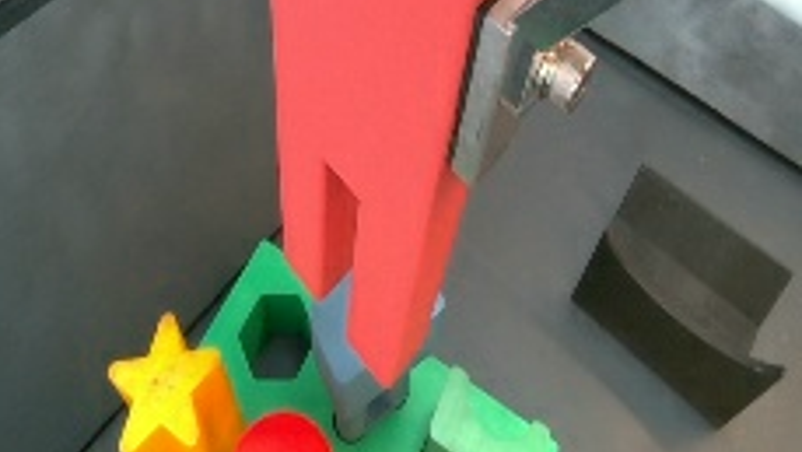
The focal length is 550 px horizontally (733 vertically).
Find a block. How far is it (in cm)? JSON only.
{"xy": [180, 436], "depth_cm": 25.1}
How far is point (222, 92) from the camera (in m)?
0.445
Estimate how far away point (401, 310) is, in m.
0.181
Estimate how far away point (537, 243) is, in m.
0.472
